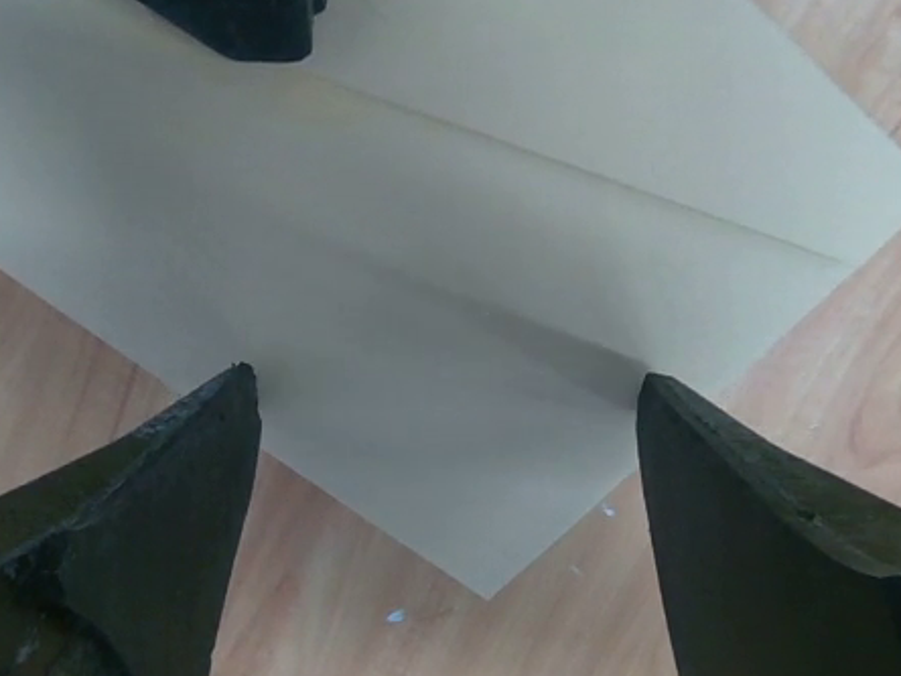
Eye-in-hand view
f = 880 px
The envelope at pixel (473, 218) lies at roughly 0.143 metres from the camera.
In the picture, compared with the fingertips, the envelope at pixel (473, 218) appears higher.
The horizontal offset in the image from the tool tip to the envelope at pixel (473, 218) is 0.004 metres right.
